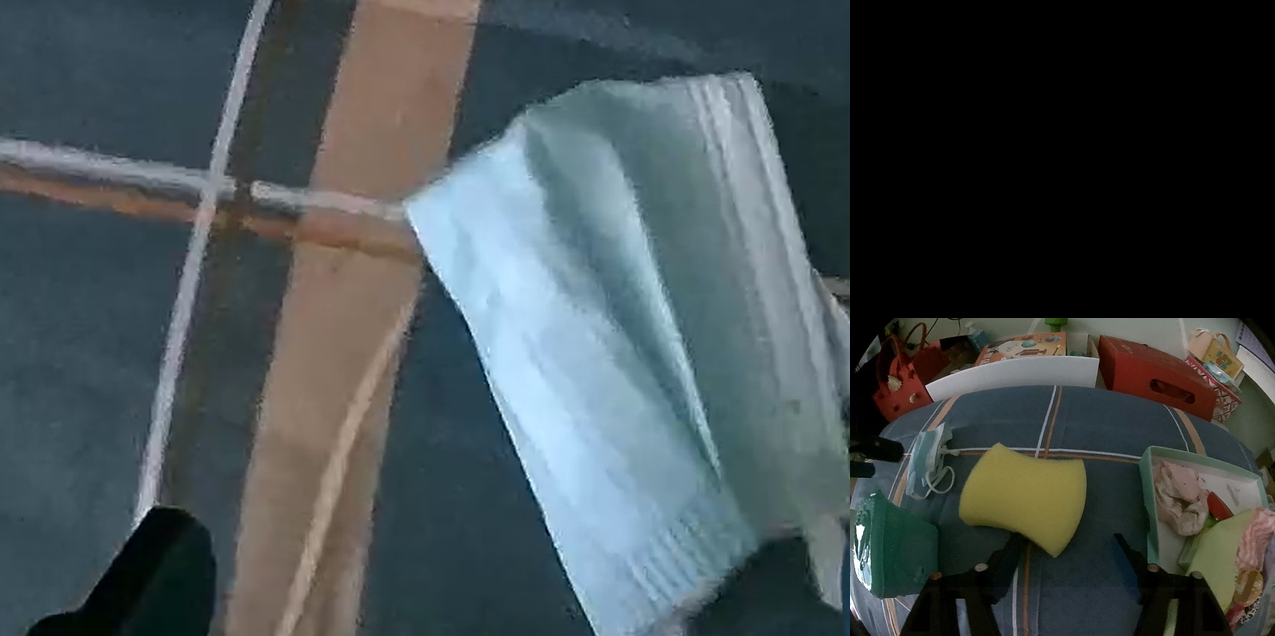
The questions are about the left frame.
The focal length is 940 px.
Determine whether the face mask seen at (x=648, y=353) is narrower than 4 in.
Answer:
yes
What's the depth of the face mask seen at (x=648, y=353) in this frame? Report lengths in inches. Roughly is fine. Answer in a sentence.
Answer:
I'd estimate 6 in.
